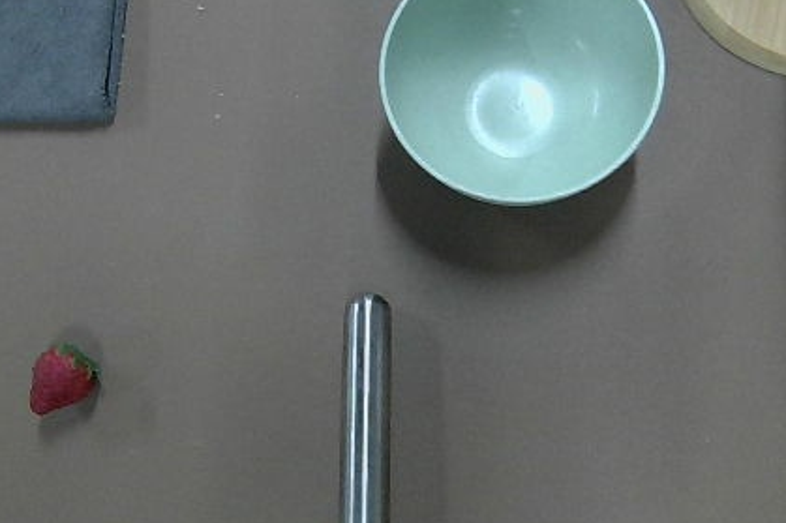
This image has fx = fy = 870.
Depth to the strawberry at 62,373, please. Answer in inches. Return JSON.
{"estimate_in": 17.3}
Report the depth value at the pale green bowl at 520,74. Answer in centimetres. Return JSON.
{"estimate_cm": 46.4}
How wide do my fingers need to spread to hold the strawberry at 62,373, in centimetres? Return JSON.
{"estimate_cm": 3.2}
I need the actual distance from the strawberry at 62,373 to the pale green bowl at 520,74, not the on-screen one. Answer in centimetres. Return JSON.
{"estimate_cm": 28.4}
